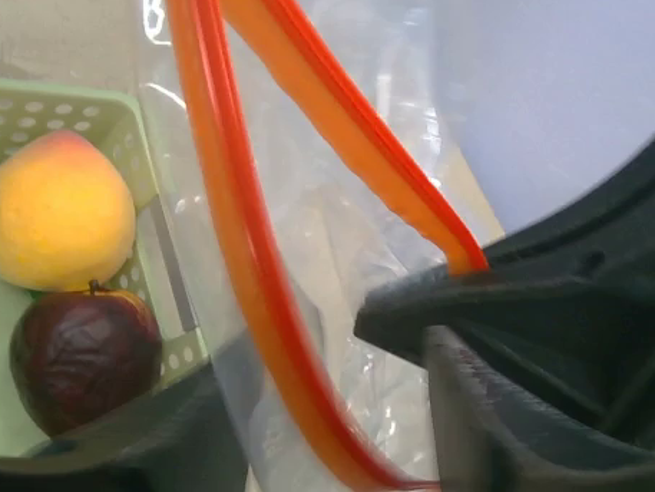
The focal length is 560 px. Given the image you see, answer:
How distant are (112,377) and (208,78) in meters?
0.234

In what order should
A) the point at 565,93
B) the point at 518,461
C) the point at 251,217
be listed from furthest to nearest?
1. the point at 565,93
2. the point at 251,217
3. the point at 518,461

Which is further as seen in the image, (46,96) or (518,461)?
(46,96)

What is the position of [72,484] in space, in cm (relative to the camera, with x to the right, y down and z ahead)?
(-2.4, 2.2, 5.4)

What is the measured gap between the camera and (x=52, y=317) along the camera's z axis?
0.282 metres

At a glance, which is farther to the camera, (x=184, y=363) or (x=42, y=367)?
(x=184, y=363)

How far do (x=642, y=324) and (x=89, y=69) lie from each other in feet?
1.356

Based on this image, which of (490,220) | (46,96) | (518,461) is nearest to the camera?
(518,461)

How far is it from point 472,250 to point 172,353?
0.726ft

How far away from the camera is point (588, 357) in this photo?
14.7 centimetres

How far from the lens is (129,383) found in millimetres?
292

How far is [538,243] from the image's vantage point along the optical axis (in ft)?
0.496

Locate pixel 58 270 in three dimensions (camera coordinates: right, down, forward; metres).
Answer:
(-0.137, 0.012, 0.295)

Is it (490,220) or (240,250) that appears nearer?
(240,250)

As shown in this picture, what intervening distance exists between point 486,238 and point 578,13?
28.7cm

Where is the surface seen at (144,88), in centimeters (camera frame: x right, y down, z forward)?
(-13.3, -11.5, 41.8)

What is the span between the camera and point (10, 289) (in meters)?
0.332

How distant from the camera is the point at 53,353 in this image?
0.276 meters

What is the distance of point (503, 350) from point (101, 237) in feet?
0.739

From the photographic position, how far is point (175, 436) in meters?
0.081

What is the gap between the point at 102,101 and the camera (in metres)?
0.325

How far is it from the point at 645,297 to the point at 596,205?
0.030 meters

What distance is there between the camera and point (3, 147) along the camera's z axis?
334mm
